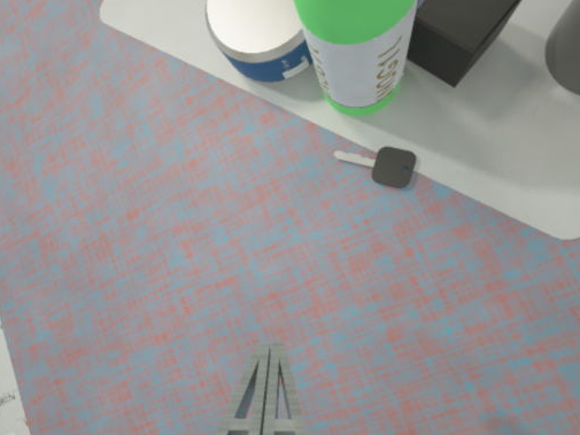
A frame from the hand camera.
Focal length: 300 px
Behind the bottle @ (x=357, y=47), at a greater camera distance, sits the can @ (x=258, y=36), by 61 millimeters.
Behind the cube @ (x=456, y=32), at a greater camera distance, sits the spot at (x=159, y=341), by 84 millimeters.
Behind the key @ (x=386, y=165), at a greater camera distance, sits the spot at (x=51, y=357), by 70 millimeters.
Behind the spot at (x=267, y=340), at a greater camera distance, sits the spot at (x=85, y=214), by 49 millimeters.
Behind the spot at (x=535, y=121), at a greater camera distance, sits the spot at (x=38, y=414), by 89 millimeters.
